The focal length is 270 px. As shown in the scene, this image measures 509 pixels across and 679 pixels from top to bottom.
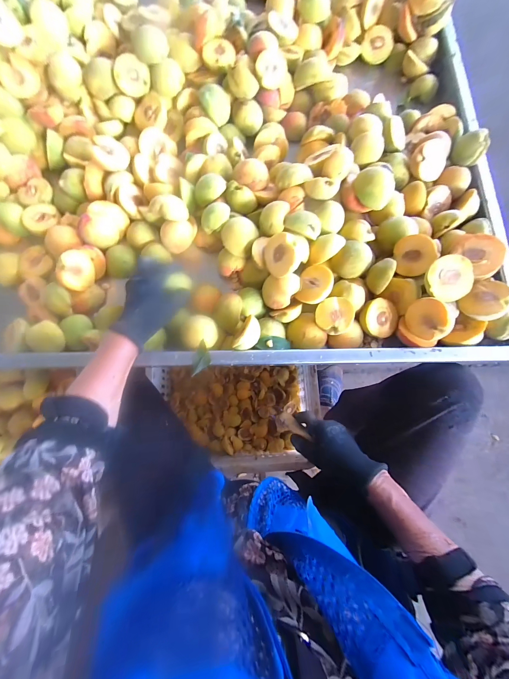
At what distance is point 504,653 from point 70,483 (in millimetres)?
438

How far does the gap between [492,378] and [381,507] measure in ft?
2.503

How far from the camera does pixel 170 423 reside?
50.4 centimetres

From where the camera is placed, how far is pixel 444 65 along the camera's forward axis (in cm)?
58.6

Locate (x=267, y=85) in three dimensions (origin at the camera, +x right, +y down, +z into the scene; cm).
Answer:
(2.4, -48.0, 51.2)

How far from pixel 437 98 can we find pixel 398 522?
0.856 meters

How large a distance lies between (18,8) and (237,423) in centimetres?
92.1

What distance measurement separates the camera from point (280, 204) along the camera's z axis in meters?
0.432

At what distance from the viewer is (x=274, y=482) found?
0.409 meters

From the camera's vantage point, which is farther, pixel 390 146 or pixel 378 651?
pixel 390 146

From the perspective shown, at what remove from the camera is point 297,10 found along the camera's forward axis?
56.1 cm

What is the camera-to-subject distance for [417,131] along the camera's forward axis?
0.530 meters

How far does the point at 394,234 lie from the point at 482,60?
1.829 m

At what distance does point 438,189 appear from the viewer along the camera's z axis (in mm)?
485

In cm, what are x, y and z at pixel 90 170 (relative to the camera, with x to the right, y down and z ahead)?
(-29.0, -30.0, 47.9)

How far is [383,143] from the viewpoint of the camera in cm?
49.2

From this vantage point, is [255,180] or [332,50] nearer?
[255,180]

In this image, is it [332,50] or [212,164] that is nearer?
[212,164]

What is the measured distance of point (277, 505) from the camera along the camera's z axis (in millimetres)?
386

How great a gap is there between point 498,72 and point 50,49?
1919mm

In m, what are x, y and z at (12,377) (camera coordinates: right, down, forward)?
(-0.569, 0.090, 0.636)

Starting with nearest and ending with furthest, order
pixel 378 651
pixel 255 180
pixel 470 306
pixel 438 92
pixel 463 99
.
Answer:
pixel 378 651 → pixel 470 306 → pixel 255 180 → pixel 463 99 → pixel 438 92

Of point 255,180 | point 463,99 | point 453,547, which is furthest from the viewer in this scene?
point 463,99
